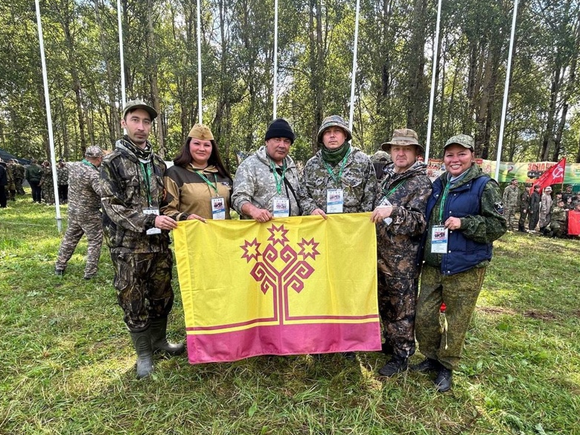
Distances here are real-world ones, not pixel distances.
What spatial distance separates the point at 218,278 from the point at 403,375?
1937 millimetres

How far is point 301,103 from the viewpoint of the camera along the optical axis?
21.2m

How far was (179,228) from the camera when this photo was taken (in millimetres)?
2764

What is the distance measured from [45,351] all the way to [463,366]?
428 cm

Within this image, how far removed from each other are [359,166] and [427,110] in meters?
15.3

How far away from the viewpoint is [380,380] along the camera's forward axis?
9.75ft

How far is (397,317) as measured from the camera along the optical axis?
305cm

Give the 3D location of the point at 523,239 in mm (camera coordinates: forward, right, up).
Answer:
(11103, 8240, -771)

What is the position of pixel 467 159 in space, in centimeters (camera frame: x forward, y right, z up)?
(266, 149, 49)

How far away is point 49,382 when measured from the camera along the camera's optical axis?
2.96 m

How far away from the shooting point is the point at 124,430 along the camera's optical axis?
243 cm

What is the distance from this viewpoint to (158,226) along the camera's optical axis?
108 inches

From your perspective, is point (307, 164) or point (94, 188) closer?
point (307, 164)

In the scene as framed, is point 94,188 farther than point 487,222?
Yes

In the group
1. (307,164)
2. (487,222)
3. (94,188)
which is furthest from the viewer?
(94,188)

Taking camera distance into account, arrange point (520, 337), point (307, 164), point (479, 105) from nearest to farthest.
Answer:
1. point (307, 164)
2. point (520, 337)
3. point (479, 105)

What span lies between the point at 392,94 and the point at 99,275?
615 inches

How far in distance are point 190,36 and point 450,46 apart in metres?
15.9

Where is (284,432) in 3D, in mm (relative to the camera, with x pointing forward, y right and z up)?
(2430, -35, -1596)

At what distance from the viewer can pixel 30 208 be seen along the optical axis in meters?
13.8

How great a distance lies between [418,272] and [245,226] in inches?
66.0

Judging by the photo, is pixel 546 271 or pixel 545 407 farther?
pixel 546 271

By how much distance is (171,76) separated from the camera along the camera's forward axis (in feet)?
76.5
